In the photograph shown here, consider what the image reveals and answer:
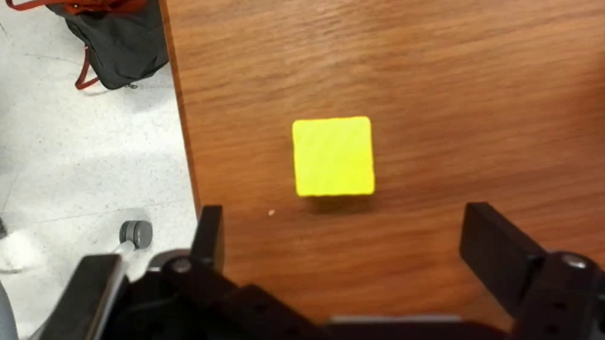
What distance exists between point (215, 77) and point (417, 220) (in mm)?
115

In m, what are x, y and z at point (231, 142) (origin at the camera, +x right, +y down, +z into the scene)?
(-0.034, -0.013, 0.210)

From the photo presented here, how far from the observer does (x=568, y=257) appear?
0.12 m

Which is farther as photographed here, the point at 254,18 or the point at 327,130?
the point at 254,18

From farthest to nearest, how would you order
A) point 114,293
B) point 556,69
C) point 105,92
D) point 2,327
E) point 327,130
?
point 105,92
point 2,327
point 556,69
point 327,130
point 114,293

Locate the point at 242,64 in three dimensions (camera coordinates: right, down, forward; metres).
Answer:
(-0.029, -0.050, 0.208)

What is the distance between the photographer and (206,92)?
0.690ft

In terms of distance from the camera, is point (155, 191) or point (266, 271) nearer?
point (266, 271)

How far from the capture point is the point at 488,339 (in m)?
0.10

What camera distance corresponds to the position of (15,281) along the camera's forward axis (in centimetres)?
105.1

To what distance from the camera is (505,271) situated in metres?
0.14

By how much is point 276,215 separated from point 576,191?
12.9 centimetres

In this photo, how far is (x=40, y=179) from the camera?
40.90 inches

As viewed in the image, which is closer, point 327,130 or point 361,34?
point 327,130

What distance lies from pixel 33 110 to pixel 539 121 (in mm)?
1138

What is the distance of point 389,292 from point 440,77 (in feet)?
0.33

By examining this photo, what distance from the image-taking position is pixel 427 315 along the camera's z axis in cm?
20.5

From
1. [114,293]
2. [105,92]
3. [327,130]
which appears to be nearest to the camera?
[114,293]

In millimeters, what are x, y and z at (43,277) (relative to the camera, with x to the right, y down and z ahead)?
(-639, 264, 1045)

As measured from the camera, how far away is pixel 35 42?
3.378ft

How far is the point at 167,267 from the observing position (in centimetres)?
11.0

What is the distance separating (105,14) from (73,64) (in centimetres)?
30.3

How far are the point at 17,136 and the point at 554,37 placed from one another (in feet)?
3.85
